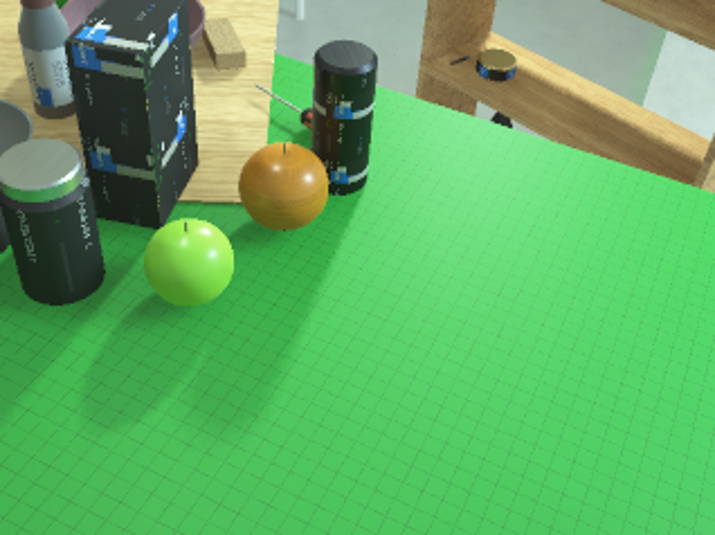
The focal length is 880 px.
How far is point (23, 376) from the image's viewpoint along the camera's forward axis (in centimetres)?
63.1

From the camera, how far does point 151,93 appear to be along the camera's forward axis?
66.0 centimetres

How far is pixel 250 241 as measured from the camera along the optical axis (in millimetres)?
746

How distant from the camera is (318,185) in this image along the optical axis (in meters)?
0.719

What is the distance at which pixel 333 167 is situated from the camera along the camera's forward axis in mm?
770

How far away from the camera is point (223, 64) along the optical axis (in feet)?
3.033

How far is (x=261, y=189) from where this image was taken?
0.708 m

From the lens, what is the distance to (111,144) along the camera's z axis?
690 millimetres

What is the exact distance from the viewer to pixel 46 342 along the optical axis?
0.654m
